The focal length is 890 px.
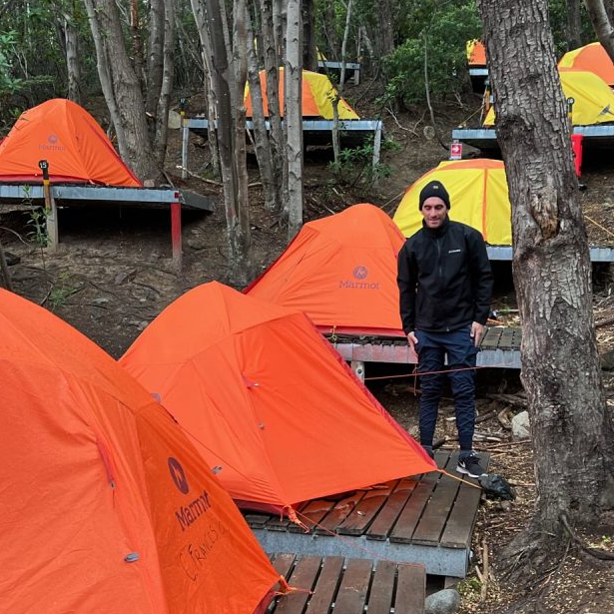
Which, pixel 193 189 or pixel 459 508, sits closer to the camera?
pixel 459 508

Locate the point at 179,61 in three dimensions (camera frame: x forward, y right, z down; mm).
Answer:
(23252, -3269, -6280)

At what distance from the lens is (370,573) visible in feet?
14.5

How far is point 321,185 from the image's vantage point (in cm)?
1548

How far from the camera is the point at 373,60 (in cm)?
2005

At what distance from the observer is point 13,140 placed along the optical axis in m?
12.9

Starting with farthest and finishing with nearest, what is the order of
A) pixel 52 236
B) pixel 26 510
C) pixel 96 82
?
pixel 96 82 > pixel 52 236 > pixel 26 510

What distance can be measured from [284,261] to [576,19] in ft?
39.9

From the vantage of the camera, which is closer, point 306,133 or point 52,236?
point 52,236

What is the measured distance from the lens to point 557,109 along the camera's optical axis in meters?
4.74

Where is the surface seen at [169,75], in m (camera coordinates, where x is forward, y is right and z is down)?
(14.25, -2.16, -3.63)

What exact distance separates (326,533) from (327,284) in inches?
166

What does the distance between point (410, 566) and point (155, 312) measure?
7.08m

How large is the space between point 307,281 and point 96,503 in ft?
20.1

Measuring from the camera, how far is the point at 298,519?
5.18 m

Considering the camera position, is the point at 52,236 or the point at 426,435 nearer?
the point at 426,435

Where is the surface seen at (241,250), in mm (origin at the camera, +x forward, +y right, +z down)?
(10050, -737, -634)

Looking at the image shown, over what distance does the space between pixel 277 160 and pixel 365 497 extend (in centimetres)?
951

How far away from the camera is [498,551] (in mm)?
4993

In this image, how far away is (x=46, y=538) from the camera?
2.97 metres

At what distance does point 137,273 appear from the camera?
38.6 ft

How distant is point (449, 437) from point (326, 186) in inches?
329

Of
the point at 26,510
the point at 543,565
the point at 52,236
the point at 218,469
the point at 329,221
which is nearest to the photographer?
the point at 26,510
